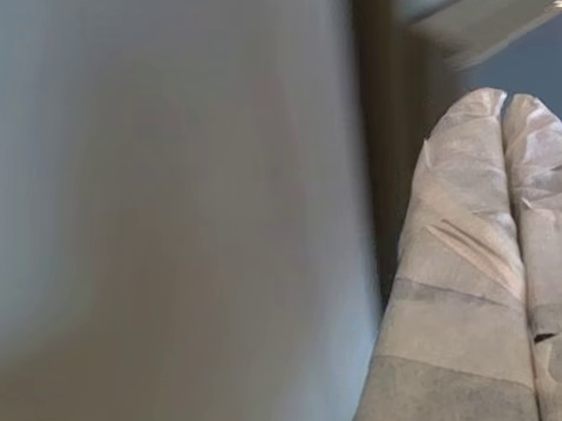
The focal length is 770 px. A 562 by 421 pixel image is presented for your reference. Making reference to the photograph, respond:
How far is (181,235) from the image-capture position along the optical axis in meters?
0.539

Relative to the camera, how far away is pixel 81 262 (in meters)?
0.497

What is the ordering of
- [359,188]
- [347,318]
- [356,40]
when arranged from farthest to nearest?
[347,318], [359,188], [356,40]

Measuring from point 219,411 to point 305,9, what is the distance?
0.366 meters

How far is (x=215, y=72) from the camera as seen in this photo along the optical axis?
1.561ft

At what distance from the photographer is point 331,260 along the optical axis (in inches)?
26.51

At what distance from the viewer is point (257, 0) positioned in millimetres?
463

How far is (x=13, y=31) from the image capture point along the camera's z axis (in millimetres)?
387

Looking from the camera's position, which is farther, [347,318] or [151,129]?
[347,318]

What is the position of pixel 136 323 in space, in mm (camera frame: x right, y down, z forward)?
(-95, 75, 560)

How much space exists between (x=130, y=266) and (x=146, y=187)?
6.1 centimetres

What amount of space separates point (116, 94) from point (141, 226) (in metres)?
0.101

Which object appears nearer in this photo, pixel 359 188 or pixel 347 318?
pixel 359 188

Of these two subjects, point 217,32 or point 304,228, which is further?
point 304,228

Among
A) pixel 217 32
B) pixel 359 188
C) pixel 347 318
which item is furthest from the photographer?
pixel 347 318

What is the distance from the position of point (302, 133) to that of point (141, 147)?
5.05 inches

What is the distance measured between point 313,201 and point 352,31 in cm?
13.8

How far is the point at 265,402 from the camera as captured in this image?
0.734 m

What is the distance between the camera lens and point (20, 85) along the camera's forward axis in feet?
1.327

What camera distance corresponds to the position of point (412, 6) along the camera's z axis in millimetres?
526

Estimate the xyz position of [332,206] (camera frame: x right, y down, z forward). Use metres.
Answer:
(0.042, -0.004, 0.634)

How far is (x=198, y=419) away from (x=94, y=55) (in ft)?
1.190

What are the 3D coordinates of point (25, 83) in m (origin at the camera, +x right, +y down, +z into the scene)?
(-0.123, -0.063, 0.406)
